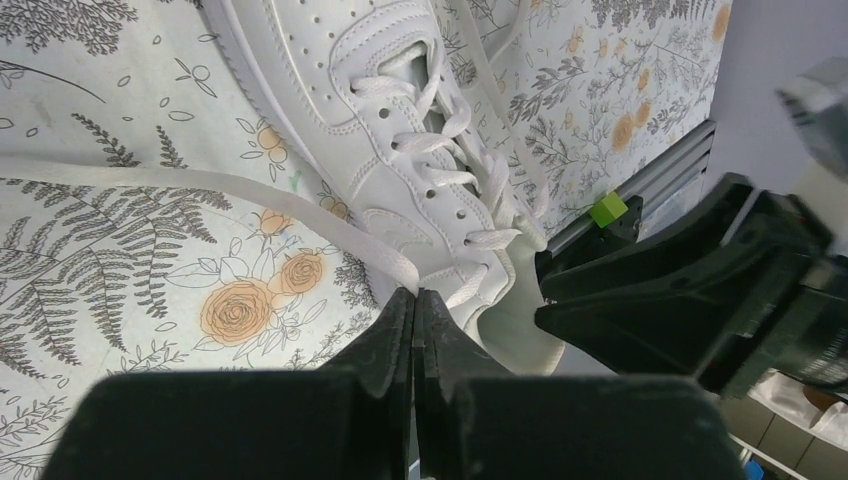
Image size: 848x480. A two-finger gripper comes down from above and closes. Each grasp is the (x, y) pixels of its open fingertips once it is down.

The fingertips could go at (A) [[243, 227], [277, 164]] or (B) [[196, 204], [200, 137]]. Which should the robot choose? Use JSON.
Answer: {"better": "A", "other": "misses"}

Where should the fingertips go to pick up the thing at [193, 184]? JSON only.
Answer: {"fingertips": [[262, 225], [266, 181]]}

